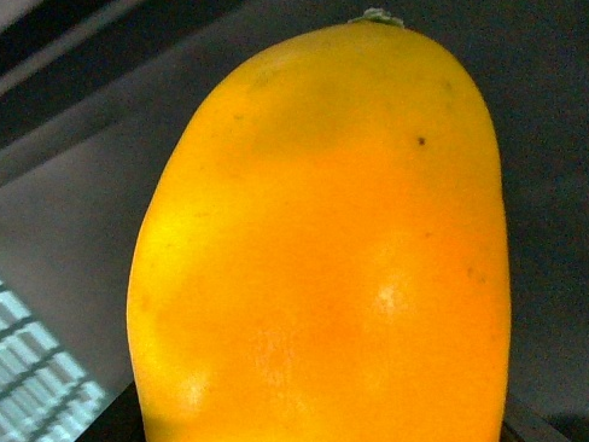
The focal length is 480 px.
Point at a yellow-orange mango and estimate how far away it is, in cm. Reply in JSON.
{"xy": [325, 306], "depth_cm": 6.2}
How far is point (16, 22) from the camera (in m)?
0.566
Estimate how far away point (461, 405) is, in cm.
6.5
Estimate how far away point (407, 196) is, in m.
0.063
